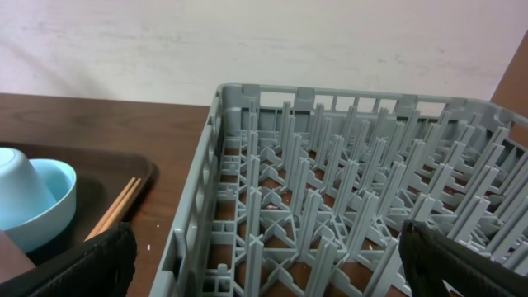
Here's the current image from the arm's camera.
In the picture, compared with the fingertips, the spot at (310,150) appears higher.
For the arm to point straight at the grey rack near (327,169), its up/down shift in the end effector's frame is 10 cm down.
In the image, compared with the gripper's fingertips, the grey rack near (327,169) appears higher.
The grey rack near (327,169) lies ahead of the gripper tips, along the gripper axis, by 24 cm.
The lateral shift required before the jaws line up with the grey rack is 9 cm to the right.
